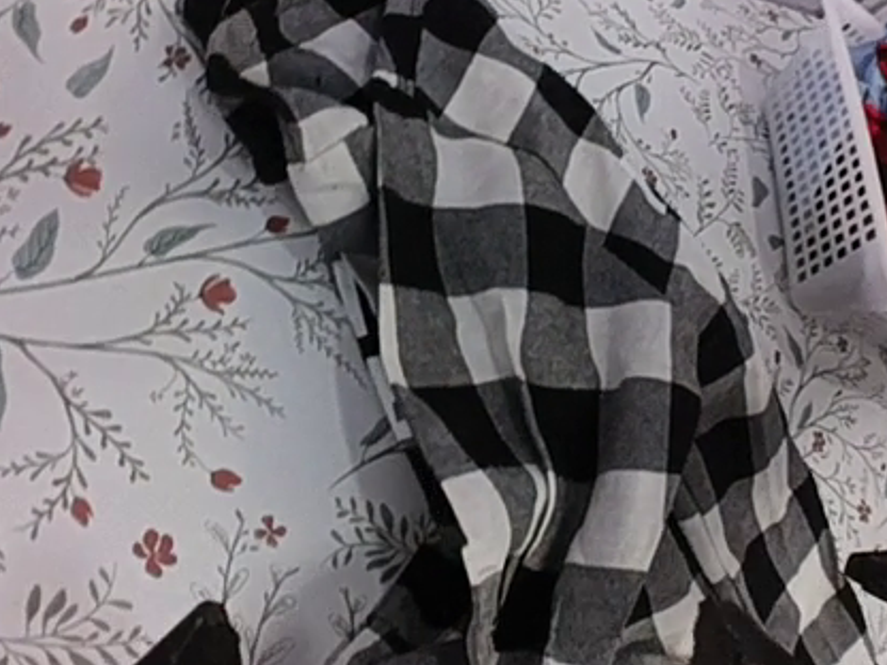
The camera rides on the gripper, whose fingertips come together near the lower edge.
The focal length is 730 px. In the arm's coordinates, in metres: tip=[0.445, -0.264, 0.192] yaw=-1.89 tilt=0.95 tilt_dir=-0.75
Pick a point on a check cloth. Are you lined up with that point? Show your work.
Check cloth: at (553, 337)
Going straight down, the gripper lands at: (211, 578)
Error right in the picture ≈ 0.122 m
Error up in the picture ≈ 0.102 m
Picture right, in the arm's axes = (cos(yaw), sin(yaw)) = (cos(-1.89), sin(-1.89)) = (-0.314, -0.949)
Picture up, in the arm's axes = (-sin(yaw), cos(yaw)) = (0.949, -0.314)
Move = error right × picture right + error up × picture up = 0.122 × (-0.314, -0.949) + 0.102 × (0.949, -0.314) = (0.058, -0.148) m
Target = tip + move = (0.445, -0.264) + (0.058, -0.148) = (0.503, -0.412) m
Length of the move = √(0.058² + (-0.148)²) = 0.159 m
Lined up (within 0.02 m)? 0.159 ≥ 0.02, so no
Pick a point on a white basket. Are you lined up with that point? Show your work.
White basket: at (847, 282)
Going straight down, the gripper lands at: (211, 578)
Error right in the picture ≈ 0.349 m
Error up in the picture ≈ 0.166 m
Picture right, in the arm's axes = (cos(yaw), sin(yaw)) = (cos(-1.89), sin(-1.89)) = (-0.314, -0.949)
Picture up, in the arm's axes = (-sin(yaw), cos(yaw)) = (0.949, -0.314)
Move = error right × picture right + error up × picture up = 0.349 × (-0.314, -0.949) + 0.166 × (0.949, -0.314) = (0.048, -0.383) m
Target = tip + move = (0.445, -0.264) + (0.048, -0.383) = (0.493, -0.647) m
Length of the move = √(0.048² + (-0.383)²) = 0.386 m
Lined up (within 0.02 m)? 0.386 ≥ 0.02, so no
